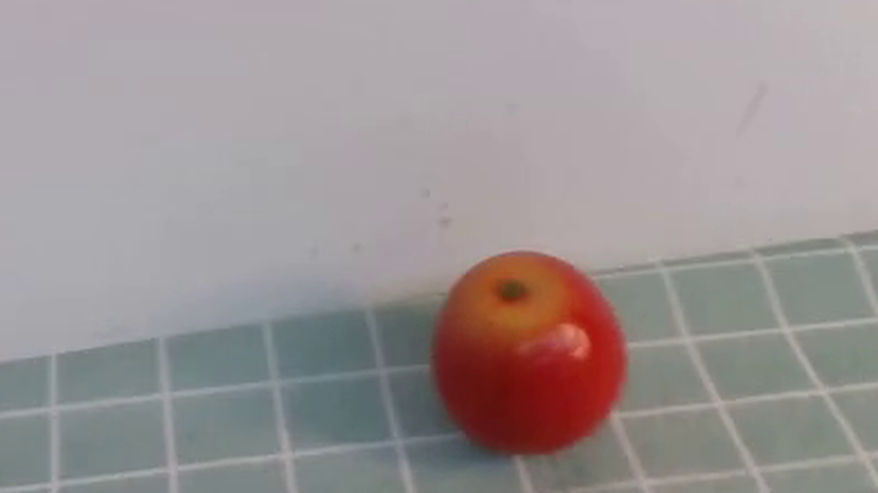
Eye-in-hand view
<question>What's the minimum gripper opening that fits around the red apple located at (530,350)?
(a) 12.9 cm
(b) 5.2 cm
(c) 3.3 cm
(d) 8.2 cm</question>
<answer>d</answer>
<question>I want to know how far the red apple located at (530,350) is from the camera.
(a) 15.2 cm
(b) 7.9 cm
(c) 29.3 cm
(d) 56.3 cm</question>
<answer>d</answer>
